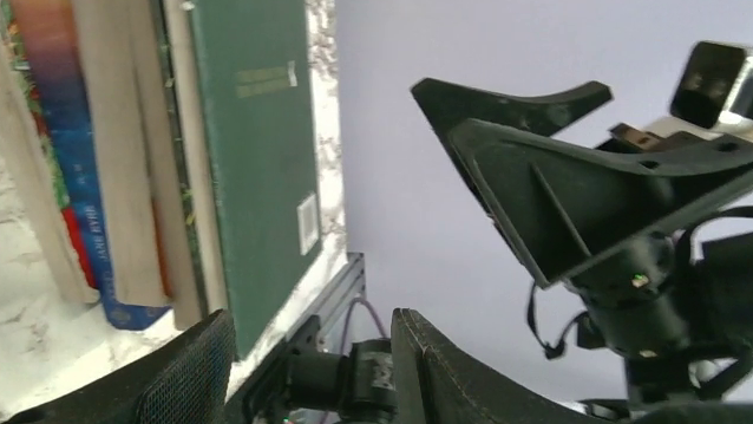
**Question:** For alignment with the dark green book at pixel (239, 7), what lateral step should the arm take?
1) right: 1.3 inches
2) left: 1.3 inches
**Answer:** 2

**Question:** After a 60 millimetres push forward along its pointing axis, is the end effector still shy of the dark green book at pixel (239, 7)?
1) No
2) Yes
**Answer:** 2

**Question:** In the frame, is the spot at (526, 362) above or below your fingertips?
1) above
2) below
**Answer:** 2

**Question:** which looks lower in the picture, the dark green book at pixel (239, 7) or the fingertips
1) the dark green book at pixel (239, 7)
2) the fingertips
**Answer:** 2

